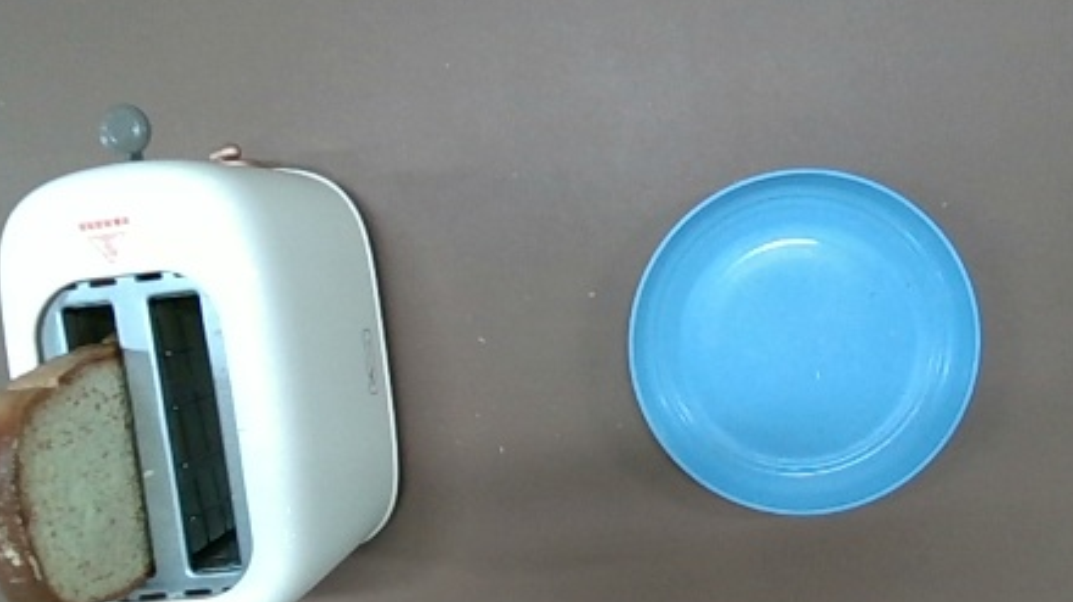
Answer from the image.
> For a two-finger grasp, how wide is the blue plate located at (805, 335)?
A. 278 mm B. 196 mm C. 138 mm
B
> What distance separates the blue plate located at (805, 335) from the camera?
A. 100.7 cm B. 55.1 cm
B
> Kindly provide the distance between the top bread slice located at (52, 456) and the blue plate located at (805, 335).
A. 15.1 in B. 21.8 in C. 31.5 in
A
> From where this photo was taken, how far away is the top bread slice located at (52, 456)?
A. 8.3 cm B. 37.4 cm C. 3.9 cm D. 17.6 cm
B
